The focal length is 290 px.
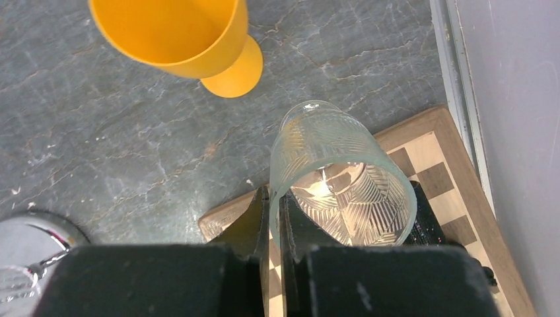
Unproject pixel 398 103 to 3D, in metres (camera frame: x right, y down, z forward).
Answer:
(0.131, -0.062, 0.311)

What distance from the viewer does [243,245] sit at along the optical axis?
0.249ft

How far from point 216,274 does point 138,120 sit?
0.337 metres

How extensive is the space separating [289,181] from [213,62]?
97 mm

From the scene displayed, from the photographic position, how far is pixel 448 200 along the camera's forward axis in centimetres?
29.2

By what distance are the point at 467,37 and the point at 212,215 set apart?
14.26 inches

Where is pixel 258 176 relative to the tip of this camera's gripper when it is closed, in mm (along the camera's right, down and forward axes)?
(-22, 2, 176)

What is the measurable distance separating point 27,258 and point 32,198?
0.232 feet

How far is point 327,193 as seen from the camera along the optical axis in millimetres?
171

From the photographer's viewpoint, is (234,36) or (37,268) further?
(37,268)

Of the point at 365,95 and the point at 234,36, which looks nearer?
the point at 234,36

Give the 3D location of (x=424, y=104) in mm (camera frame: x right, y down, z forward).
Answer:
(160, -61, 310)

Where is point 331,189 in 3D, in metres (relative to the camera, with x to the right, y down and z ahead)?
(0.032, 0.018, 0.172)

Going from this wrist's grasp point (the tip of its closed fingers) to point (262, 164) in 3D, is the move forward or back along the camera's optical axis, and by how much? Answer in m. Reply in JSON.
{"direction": "forward", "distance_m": 0.175}

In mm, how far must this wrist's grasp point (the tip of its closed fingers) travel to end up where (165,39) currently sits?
143

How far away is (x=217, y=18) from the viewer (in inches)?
9.53

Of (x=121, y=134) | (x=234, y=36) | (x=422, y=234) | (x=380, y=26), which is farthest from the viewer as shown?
(x=121, y=134)

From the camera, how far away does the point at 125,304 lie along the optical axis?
0.099 feet

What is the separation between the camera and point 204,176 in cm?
32.8

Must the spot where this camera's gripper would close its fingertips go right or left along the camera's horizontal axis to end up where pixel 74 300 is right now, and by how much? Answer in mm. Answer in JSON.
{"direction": "left", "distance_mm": 21}

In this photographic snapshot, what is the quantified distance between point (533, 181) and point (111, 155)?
1.515 feet

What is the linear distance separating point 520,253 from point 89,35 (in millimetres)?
563

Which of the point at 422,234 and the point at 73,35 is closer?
the point at 422,234

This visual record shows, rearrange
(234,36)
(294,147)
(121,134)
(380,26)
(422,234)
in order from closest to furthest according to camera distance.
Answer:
1. (294,147)
2. (234,36)
3. (422,234)
4. (380,26)
5. (121,134)

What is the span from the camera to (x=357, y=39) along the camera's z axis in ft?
1.008

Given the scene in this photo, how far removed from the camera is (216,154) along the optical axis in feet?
1.068

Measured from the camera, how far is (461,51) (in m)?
0.346
